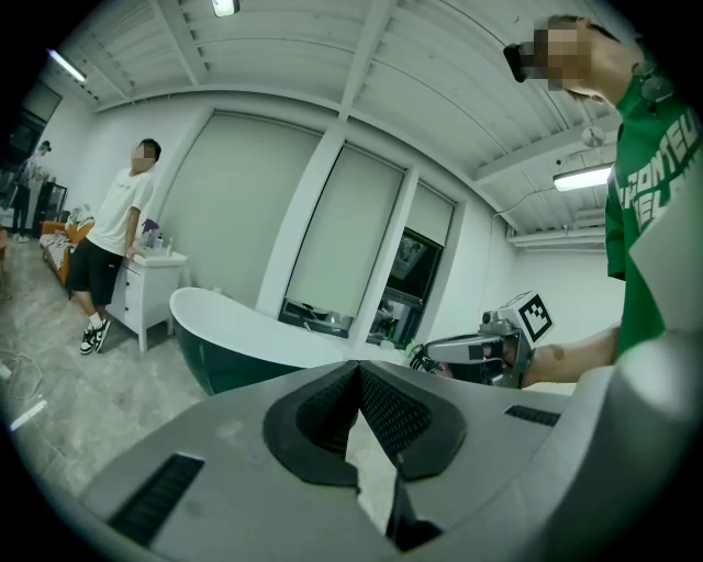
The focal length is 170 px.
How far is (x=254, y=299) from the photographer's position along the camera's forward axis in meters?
1.48

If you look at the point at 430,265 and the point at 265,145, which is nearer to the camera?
the point at 265,145

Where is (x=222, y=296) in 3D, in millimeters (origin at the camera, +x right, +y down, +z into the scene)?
(-1090, 147, 1142)

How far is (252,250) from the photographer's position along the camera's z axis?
1.44 m

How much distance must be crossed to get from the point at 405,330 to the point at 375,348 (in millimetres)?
532

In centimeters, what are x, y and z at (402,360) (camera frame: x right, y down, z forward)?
(53.7, 93.9, 175.6)

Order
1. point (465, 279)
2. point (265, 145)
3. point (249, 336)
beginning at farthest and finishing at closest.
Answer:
point (465, 279) > point (265, 145) > point (249, 336)

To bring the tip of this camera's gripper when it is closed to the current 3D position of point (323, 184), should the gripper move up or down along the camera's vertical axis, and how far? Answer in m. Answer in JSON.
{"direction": "up", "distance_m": 0.947}

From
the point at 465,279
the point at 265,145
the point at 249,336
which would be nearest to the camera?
the point at 249,336

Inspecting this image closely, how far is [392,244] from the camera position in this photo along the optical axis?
1.60 meters

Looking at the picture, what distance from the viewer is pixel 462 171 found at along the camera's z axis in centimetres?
150.8

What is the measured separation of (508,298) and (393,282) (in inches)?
80.11

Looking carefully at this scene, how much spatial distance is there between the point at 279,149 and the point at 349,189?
0.88 m

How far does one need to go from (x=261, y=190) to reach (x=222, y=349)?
4.817 ft

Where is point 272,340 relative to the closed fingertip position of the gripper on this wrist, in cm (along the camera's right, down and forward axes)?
(-67.9, 45.0, 111.1)

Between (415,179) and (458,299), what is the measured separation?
1493mm

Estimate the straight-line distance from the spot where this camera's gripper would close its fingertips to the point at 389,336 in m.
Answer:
2.09

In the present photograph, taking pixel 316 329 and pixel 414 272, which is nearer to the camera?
pixel 316 329

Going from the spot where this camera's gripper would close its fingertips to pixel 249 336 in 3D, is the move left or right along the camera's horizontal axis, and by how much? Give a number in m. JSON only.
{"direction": "left", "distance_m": 0.854}

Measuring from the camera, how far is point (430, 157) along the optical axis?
4.965ft

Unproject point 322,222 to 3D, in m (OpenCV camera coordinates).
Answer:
(-0.332, -0.567, 1.587)

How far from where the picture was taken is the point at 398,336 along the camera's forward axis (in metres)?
2.08

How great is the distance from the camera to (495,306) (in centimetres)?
205.0

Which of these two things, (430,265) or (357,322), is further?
(430,265)

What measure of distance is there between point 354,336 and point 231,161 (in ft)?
7.49

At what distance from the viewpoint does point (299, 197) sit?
53.38 inches

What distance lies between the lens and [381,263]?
5.333 feet
